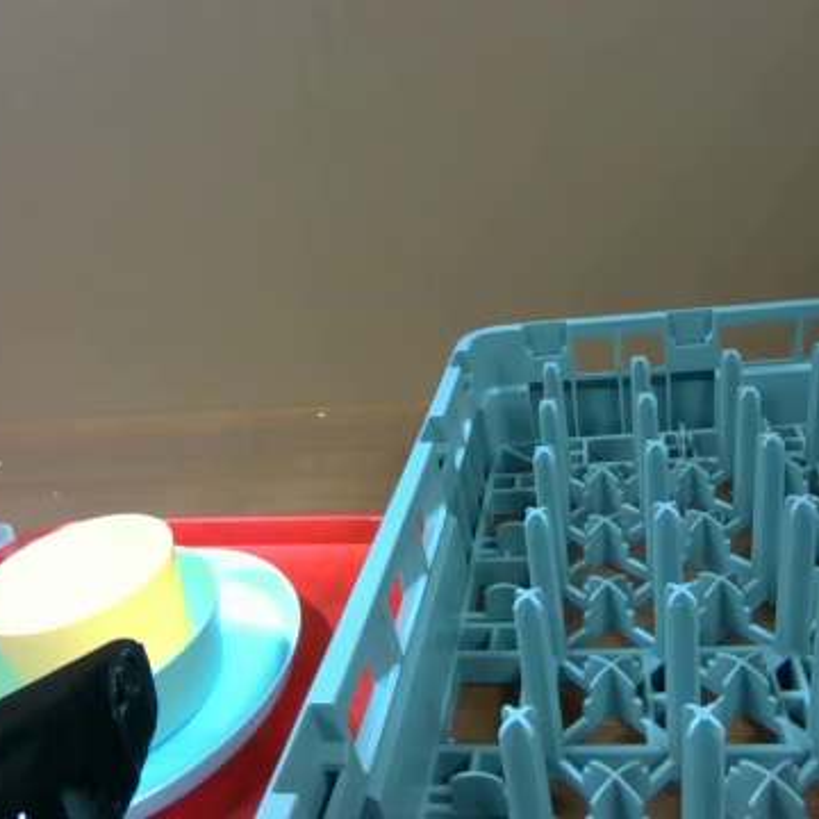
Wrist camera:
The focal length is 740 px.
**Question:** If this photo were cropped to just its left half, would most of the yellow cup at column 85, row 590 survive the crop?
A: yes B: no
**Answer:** A

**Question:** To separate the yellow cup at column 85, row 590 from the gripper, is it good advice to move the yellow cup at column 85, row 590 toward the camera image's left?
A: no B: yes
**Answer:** B

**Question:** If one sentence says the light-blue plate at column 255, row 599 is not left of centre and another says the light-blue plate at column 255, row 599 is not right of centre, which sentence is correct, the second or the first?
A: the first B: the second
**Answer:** B

